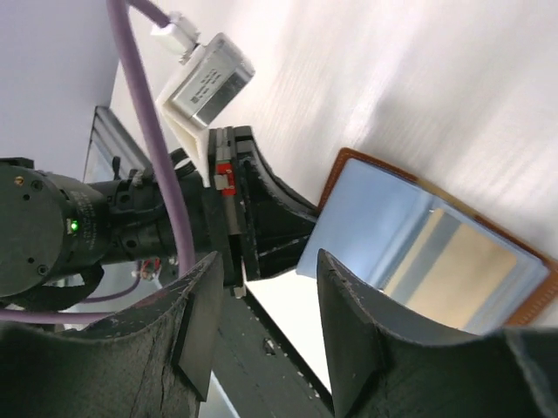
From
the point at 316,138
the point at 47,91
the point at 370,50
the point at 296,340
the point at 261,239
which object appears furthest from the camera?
the point at 47,91

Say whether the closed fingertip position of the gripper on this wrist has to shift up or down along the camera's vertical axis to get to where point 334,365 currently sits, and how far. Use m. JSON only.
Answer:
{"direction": "down", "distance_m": 0.028}

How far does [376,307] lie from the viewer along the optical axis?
0.284 feet

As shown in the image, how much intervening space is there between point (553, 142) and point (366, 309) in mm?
174

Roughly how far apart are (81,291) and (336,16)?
27.3 centimetres

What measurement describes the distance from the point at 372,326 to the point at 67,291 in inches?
7.25

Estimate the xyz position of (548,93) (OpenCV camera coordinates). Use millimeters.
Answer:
(148, -65, 185)

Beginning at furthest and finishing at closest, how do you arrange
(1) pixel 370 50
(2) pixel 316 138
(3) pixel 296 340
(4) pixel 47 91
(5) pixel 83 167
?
(5) pixel 83 167
(4) pixel 47 91
(3) pixel 296 340
(2) pixel 316 138
(1) pixel 370 50

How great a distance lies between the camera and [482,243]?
20.3cm

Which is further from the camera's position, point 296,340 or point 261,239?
point 296,340

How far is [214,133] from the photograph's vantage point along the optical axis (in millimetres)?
218

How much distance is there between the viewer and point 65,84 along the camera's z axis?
23.82 inches

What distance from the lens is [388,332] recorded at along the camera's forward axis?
67mm

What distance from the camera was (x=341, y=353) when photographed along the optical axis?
9.7 cm

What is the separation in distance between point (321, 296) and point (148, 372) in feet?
0.279

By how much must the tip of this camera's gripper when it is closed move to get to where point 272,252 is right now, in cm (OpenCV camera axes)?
(-0.1, 0.8, 9.2)

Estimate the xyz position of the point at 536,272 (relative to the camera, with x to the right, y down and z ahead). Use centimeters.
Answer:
(14.3, 3.3, 18.7)

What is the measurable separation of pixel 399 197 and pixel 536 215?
0.256ft

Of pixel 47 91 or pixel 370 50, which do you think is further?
pixel 47 91

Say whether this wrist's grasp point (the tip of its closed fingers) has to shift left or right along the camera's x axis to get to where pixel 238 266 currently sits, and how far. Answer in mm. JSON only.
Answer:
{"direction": "left", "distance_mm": 23}

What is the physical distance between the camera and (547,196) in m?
0.188

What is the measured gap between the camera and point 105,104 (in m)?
0.664

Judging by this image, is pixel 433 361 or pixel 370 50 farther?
pixel 370 50

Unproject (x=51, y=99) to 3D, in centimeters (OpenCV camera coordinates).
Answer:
(-40.8, -20.2, 60.7)

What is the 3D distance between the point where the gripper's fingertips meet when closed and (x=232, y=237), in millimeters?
73

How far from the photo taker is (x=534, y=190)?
0.192 m
